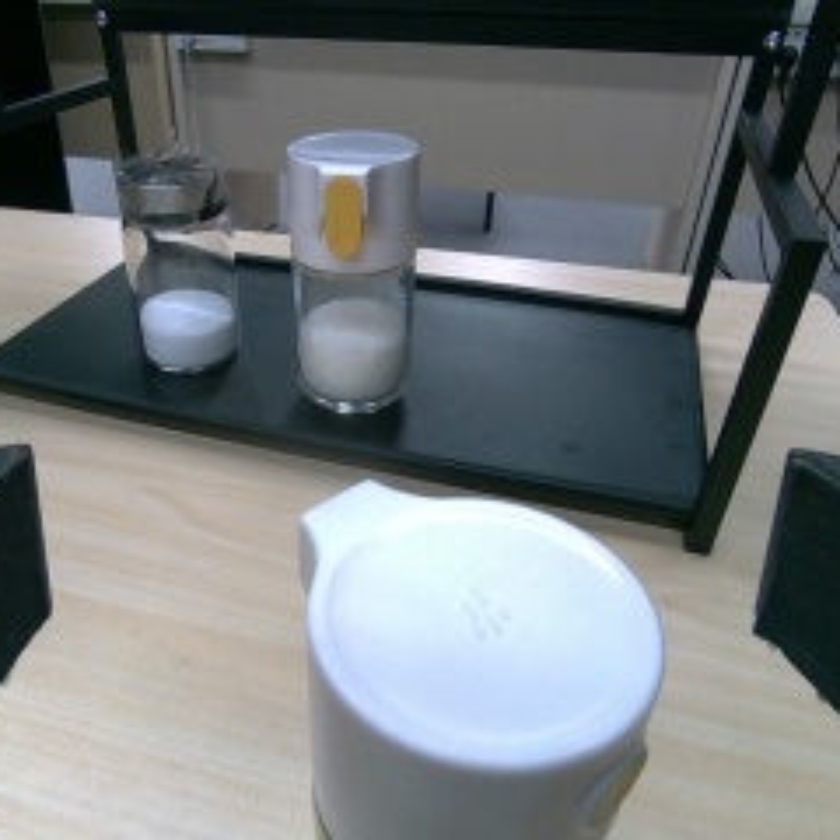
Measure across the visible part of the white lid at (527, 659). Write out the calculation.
Real span ≈ 5.5 cm
Opposite edges: (309, 659), (663, 659)
Span in the image = 663 - 309 = 354 px
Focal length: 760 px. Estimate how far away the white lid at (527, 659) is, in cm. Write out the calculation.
Depth = focal length · real span / span in the image = 760 · 5.5 / 354 = 11.8 cm
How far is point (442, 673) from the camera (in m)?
0.119
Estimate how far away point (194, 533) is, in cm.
33.5
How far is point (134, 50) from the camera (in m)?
1.718
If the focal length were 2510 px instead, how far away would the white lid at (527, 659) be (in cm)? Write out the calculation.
Depth = focal length · real span / span in the image = 2510 · 5.5 / 354 = 39.0 cm
